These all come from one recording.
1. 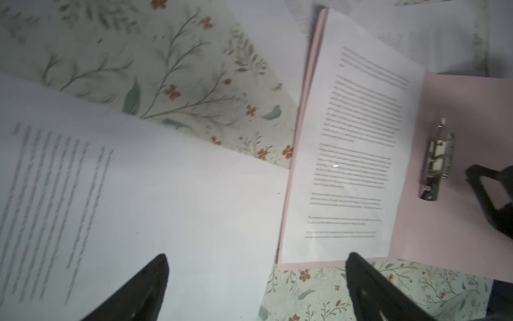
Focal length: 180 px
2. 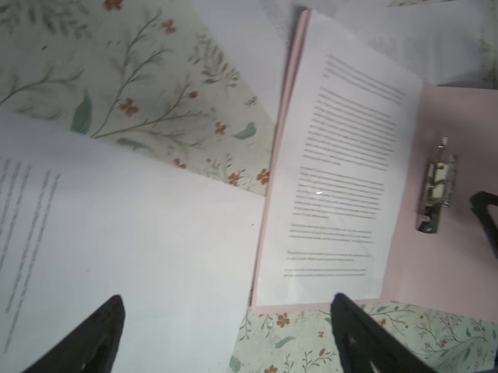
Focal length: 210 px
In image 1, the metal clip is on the right.
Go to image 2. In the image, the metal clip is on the right.
